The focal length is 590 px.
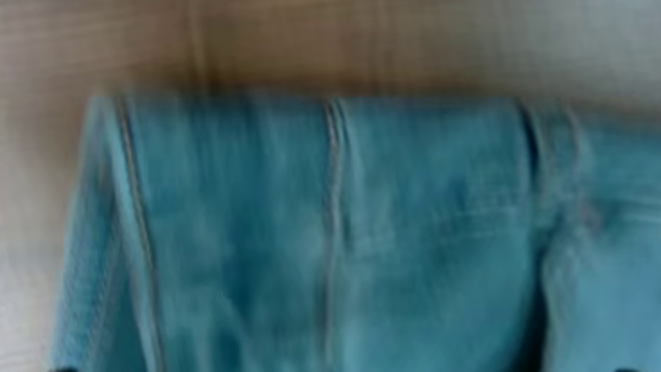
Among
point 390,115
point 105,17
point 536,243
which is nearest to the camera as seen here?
point 105,17

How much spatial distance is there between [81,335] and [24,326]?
1.2cm

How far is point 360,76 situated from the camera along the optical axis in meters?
0.122

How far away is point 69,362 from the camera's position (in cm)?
13.0

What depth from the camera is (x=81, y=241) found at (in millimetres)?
120

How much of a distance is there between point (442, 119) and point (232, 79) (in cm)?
4.7

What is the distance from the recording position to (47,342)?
0.426 ft

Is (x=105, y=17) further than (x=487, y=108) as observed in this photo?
No

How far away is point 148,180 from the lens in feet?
0.382

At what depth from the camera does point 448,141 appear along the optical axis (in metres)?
0.132

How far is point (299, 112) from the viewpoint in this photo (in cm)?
11.9

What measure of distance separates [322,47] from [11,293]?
82 millimetres

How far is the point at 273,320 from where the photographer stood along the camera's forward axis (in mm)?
138

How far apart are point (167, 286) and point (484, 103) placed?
81mm

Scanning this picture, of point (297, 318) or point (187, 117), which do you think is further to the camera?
point (297, 318)

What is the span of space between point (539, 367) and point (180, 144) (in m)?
0.121

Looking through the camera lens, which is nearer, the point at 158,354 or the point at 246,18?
the point at 246,18

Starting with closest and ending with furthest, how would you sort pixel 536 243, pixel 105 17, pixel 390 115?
pixel 105 17
pixel 390 115
pixel 536 243

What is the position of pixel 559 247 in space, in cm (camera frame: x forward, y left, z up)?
(15.5, -6.2, -1.6)

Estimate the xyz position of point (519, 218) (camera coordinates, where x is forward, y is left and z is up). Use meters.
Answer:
(0.146, -0.048, -0.008)

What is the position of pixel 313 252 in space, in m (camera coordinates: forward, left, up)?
(0.133, 0.004, -0.015)

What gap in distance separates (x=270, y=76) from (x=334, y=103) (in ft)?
0.048

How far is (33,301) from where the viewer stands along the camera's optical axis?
0.125m
